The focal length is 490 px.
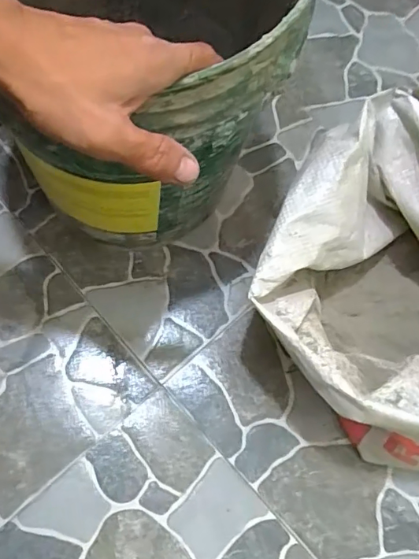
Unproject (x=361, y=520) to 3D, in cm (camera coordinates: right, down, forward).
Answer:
(15.5, 25.4, 54.2)

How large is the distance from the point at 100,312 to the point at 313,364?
27.3 cm

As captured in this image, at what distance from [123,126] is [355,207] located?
0.972 feet

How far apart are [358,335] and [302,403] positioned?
3.98 inches

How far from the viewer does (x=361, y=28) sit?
767mm

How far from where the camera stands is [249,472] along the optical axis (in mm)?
546

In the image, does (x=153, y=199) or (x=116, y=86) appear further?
(x=153, y=199)

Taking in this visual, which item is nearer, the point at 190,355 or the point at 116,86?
the point at 116,86

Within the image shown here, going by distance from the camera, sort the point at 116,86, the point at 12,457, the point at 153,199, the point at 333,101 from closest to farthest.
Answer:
the point at 116,86, the point at 153,199, the point at 12,457, the point at 333,101

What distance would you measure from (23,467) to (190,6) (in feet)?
1.802

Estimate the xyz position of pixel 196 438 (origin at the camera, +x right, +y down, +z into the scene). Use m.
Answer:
(-0.017, 0.179, 0.550)

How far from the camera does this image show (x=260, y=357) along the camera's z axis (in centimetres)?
59.1

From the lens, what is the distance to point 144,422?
0.550 meters

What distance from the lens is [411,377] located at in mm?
461

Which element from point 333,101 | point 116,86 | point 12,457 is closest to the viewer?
point 116,86

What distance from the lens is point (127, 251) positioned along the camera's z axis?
606 mm

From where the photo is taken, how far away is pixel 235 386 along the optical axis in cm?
57.7

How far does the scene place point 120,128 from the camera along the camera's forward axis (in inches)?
10.29

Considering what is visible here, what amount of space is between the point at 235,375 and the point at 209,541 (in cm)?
17.7

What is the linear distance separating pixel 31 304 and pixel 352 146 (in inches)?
15.48

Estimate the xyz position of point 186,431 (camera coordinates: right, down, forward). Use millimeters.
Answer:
(-29, 171, 552)

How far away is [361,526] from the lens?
1.771ft

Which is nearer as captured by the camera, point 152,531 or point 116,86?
point 116,86
